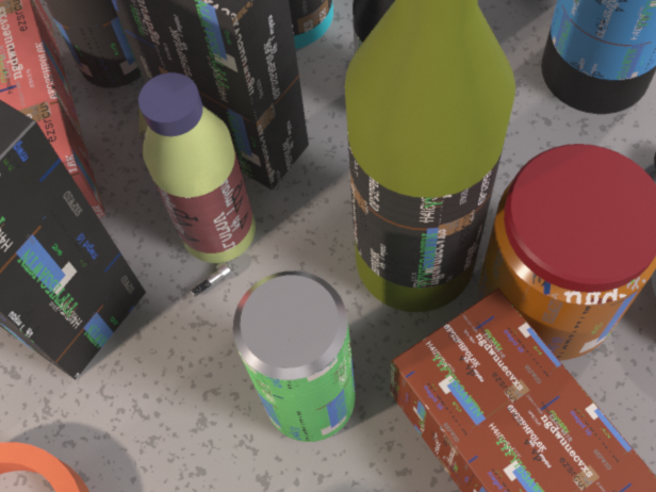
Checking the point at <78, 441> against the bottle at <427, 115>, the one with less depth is the bottle at <427, 115>.
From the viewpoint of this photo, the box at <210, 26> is 17.4 in away.
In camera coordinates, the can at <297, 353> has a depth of 15.4 in.
